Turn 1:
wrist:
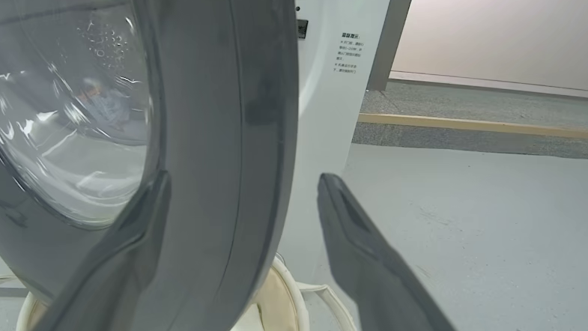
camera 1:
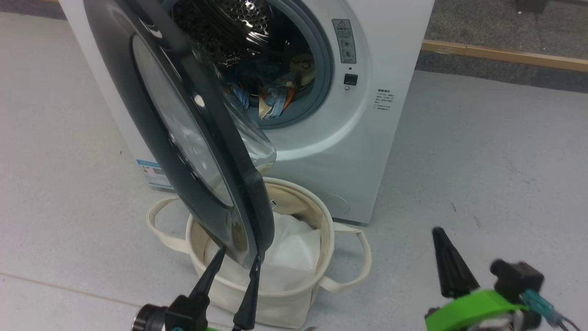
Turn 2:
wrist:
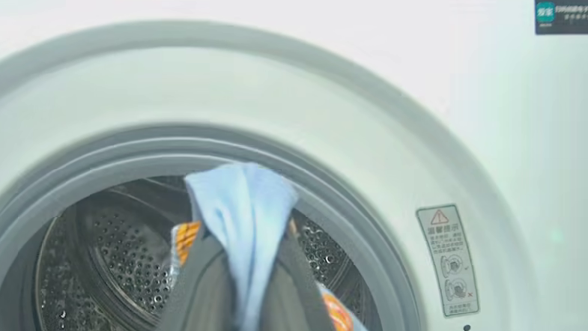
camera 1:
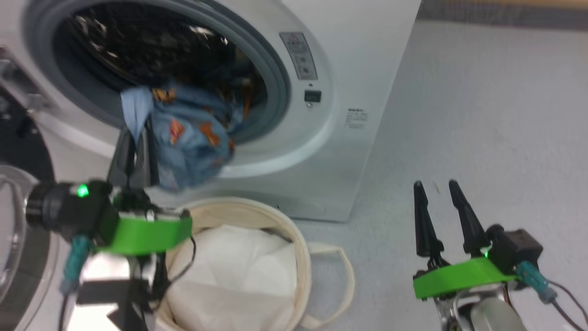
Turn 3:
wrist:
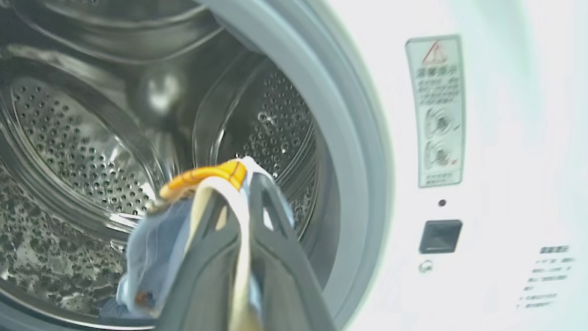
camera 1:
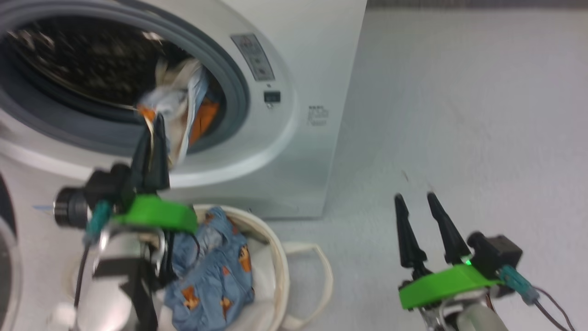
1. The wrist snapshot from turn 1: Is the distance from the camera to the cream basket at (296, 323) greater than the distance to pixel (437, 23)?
no
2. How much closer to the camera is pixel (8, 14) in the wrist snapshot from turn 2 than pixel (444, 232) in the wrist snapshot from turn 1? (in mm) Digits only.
795
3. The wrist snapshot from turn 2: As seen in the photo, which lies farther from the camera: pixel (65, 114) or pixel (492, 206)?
pixel (492, 206)
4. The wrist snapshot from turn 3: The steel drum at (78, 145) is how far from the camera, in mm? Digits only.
516
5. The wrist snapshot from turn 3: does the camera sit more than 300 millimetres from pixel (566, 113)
no
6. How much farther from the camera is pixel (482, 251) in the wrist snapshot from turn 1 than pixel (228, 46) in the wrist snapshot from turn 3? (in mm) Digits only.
461
